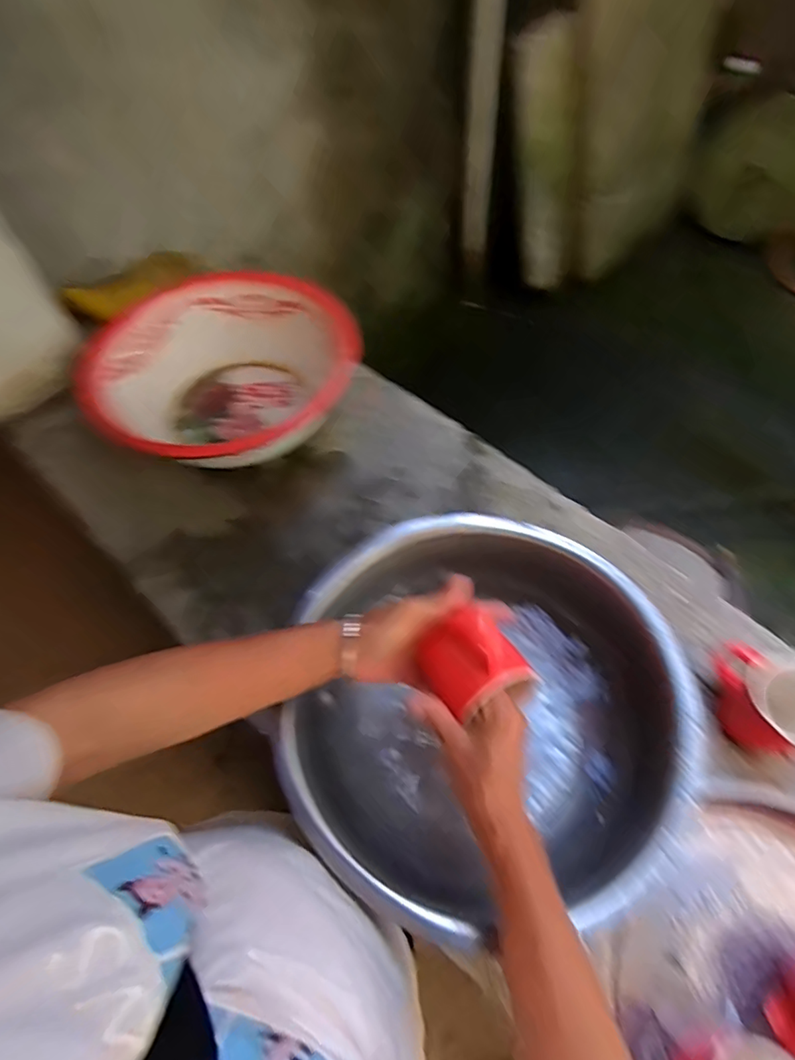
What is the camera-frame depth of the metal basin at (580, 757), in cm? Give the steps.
Edges: (273, 740), (709, 740)
Real span parallel to the image plane: about 42.8 cm
Span in pixels = 709 - 273 = 436 px
Focal length: about 530 px
Depth = focal length * real span / span in pixels = 530 * 42.8 / 436 = 52.0 cm
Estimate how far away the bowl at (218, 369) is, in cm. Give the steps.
Edges: (74, 367), (358, 365)
Real span parallel to the image plane: about 40.5 cm
Span in pixels = sqrt((358 - 74)^2 + (367 - 365)^2) = 284 px
Depth = focal length * real span / span in pixels = 530 * 40.5 / 284 = 75.6 cm
